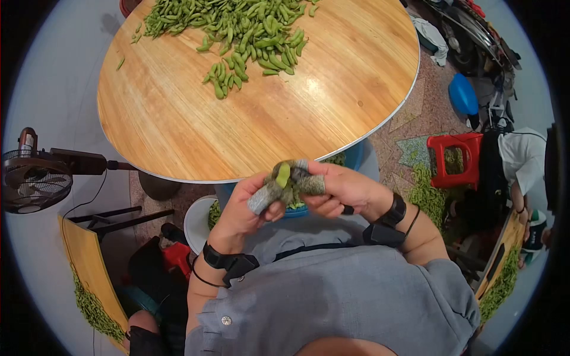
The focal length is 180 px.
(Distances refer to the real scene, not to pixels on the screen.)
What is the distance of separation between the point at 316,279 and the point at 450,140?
145.5 cm

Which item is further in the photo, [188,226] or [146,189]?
[146,189]

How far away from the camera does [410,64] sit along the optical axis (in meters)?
0.319

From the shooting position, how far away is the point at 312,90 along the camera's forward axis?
319mm

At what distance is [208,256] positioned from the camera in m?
0.263

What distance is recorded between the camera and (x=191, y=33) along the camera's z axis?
331 millimetres

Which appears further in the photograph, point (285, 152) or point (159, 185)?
point (159, 185)

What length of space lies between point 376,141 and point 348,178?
1023 mm

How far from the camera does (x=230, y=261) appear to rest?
0.271 meters

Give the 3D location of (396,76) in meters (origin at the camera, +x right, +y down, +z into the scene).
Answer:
(0.262, -0.218, 0.317)

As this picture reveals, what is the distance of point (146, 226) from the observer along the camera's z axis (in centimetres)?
109.9

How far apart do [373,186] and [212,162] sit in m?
0.271

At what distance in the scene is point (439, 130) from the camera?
1053 millimetres

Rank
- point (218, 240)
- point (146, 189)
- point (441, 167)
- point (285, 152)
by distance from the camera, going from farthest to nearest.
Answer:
point (146, 189) > point (441, 167) > point (285, 152) > point (218, 240)

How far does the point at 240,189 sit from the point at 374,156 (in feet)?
1.568

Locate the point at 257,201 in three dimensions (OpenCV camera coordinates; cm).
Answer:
(-3.1, 4.0, 22.9)

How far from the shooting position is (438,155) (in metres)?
0.922

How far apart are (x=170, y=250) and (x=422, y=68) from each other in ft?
8.122

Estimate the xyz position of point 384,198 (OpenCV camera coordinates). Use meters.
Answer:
(0.153, 0.042, 0.238)

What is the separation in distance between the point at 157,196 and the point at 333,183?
1.325m

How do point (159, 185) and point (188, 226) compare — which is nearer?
point (188, 226)

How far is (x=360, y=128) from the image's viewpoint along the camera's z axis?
12.44 inches

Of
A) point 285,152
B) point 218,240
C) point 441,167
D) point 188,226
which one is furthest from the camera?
point 441,167
